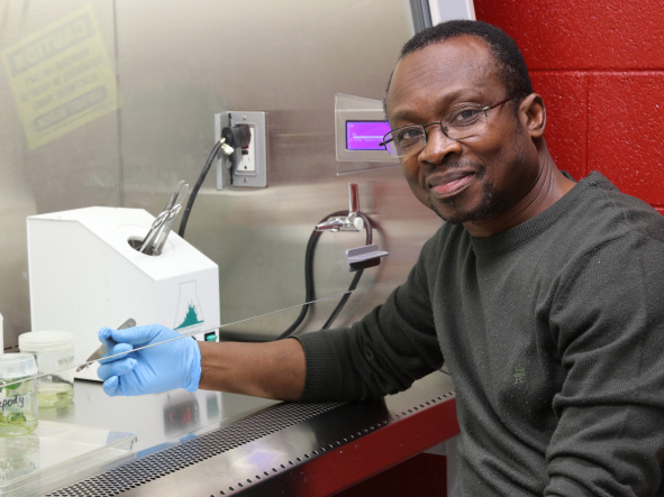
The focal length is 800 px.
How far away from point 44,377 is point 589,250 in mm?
767

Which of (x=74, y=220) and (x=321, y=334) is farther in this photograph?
(x=321, y=334)

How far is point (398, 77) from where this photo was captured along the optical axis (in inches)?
46.2

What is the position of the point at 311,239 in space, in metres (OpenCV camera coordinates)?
(-0.04, -0.02, 1.72)

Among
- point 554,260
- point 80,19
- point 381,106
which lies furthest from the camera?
point 381,106

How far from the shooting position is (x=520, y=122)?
113 cm

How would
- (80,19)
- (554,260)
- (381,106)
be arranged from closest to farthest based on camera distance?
1. (554,260)
2. (80,19)
3. (381,106)

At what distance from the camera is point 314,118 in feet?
5.68

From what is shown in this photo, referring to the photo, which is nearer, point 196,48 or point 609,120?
point 196,48

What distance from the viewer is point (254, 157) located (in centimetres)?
166

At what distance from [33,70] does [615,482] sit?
107 cm

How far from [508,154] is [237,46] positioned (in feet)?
2.33

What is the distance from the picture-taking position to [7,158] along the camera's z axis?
131 centimetres

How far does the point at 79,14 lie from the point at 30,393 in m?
0.68

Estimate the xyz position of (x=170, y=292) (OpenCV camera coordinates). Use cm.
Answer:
(-25, 7, 124)

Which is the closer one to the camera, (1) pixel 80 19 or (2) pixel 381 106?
(1) pixel 80 19

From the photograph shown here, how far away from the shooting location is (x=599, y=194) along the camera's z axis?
1.09 metres

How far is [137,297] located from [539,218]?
611 millimetres

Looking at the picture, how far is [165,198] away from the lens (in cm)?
145

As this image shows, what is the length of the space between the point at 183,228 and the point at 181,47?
0.36 m

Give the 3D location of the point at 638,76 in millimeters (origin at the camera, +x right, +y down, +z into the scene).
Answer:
(715, -401, 1863)

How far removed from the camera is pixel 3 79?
1.29m

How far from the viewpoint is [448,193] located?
1124 millimetres
